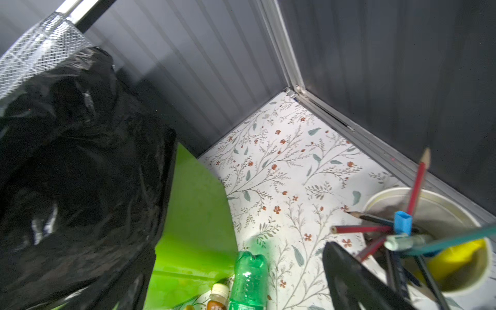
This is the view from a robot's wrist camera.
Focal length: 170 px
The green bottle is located 25cm from the end effector's fingertips.
